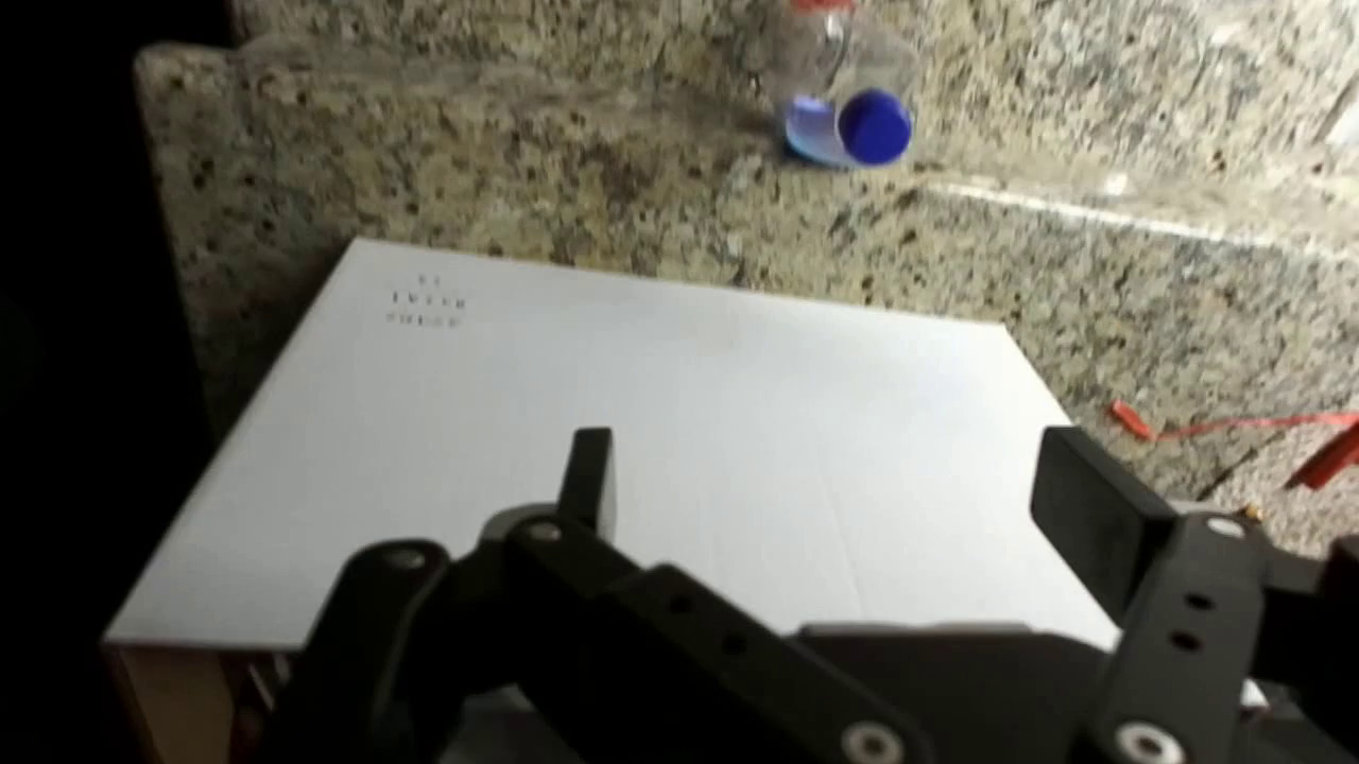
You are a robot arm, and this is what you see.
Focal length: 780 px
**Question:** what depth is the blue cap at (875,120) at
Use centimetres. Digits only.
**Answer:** 34.4

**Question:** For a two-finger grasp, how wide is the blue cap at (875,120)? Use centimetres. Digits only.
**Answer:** 2.9

